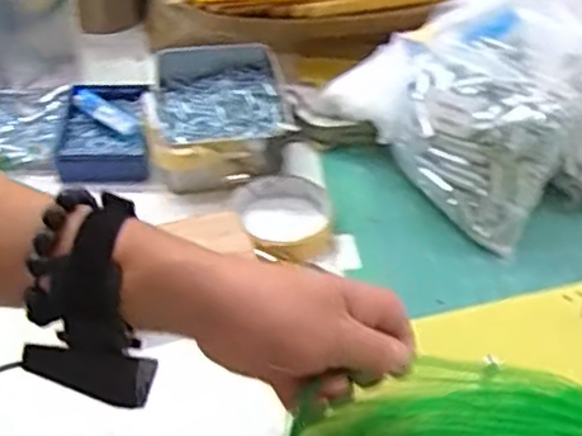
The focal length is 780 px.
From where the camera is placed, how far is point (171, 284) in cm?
38.7

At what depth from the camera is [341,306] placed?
0.403m

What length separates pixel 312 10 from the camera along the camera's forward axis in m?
0.744

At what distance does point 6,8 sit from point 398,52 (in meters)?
0.361

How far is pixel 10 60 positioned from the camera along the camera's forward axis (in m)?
0.793

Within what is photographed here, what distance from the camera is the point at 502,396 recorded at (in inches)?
17.61

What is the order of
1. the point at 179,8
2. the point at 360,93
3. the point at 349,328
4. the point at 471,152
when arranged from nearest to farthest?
the point at 349,328 < the point at 471,152 < the point at 360,93 < the point at 179,8

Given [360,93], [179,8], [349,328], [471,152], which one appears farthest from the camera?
[179,8]

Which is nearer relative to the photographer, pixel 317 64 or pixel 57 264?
pixel 57 264

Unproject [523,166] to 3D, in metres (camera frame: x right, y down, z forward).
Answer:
(0.175, -0.039, 0.590)

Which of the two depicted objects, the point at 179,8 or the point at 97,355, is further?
the point at 179,8

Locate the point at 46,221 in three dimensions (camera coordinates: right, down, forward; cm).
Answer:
(-12.5, 0.2, 39.7)

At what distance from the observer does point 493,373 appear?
462 millimetres

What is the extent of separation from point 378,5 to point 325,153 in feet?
0.540

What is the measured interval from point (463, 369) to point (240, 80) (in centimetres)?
40.2

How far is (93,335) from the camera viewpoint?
1.364 ft

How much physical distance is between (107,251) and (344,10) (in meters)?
0.441

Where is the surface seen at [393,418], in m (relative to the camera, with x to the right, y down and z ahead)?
(0.057, 0.112, 0.434)

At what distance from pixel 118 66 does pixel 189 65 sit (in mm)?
99

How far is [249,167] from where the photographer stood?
0.658 m

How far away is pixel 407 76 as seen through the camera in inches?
26.59

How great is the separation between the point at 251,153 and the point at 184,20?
21.2 cm

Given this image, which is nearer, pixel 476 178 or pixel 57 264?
pixel 57 264
